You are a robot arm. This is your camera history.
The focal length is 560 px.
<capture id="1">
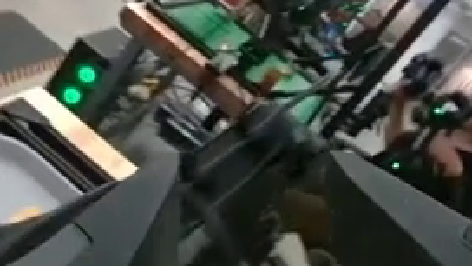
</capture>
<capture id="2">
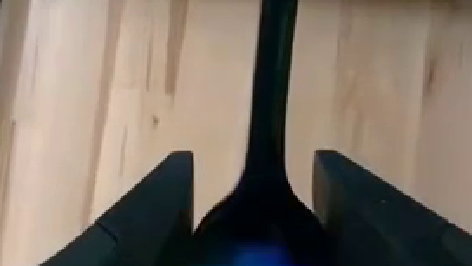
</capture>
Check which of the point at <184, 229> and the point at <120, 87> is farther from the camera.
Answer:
The farther one is the point at <120, 87>.
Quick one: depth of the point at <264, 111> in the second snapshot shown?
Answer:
It's about 10 centimeters away.
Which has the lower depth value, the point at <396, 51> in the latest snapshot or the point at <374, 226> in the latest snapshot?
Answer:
That's the point at <374, 226> in the latest snapshot.
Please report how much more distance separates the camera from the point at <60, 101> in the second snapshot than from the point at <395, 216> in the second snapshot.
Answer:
The point at <60, 101> in the second snapshot is 27 centimeters farther back.
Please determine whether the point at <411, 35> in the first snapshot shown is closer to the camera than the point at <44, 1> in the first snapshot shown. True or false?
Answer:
true
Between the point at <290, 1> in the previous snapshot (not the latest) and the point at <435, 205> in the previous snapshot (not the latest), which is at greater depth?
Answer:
The point at <290, 1> in the previous snapshot (not the latest) lies farther out.
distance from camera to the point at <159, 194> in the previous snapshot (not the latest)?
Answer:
9 centimeters.
